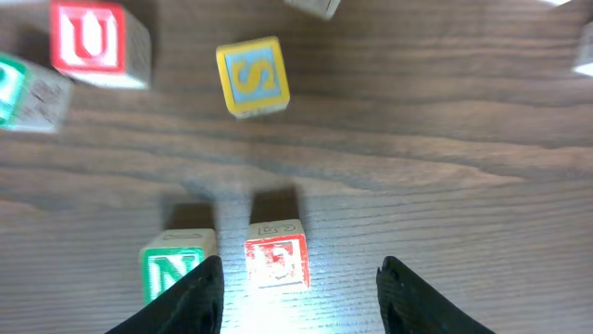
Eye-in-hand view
jaws-to-yellow-faced cube at 250,59 translation (centimetres; positive means right and down and forward):
-2.2, -5.6, +7.6
